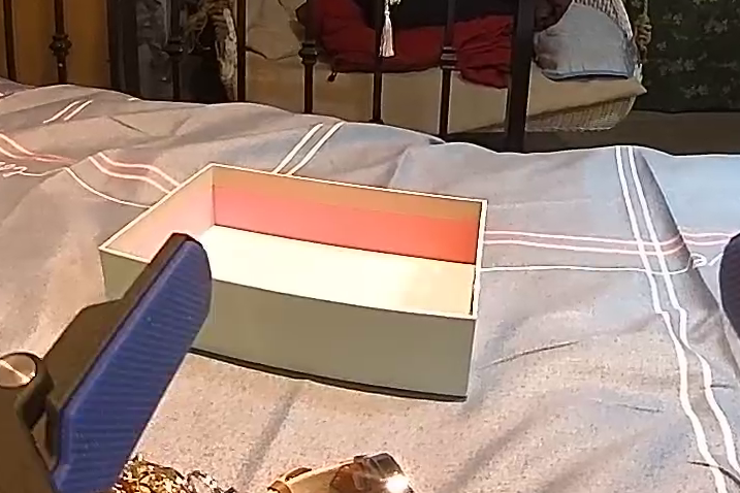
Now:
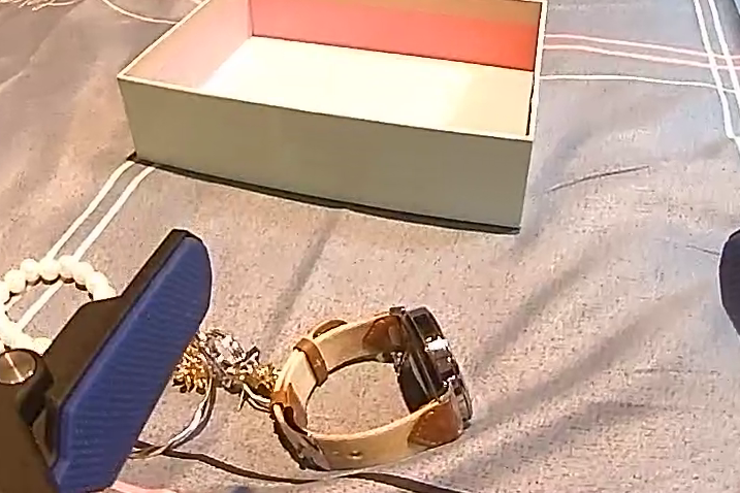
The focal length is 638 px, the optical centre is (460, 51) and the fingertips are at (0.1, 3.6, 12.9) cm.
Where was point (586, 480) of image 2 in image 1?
out of view
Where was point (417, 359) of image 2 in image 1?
out of view
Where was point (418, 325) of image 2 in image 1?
[381, 466]
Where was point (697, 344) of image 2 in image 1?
[630, 481]
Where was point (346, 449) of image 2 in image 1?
out of view
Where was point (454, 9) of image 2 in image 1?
[402, 208]
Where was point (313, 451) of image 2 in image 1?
out of view
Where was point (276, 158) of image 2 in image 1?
[242, 333]
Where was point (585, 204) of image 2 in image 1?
[524, 375]
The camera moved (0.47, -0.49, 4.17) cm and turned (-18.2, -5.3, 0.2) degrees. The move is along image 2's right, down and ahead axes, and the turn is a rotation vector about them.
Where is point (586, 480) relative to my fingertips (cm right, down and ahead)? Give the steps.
Same point in image 1: out of view, so can't triangulate
Depth ≈ 15.3 cm
Right of the camera ≈ 3.7 cm
Down from the camera ≈ 12.6 cm
Offset = (right, down, depth) - fingertips = (3.7, 12.6, 15.3) - (0.1, 3.6, 12.9) = (3.6, 9.0, 2.4) cm
Between the fingers? no
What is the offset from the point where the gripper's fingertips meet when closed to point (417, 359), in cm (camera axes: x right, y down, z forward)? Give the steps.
Same point in image 1: out of view, so can't triangulate
Depth ≈ 17.9 cm
Right of the camera ≈ -1.3 cm
Down from the camera ≈ 9.5 cm
Offset = (right, down, depth) - fingertips = (-1.3, 9.5, 17.9) - (0.1, 3.6, 12.9) = (-1.4, 5.9, 5.0) cm
Between the fingers? no
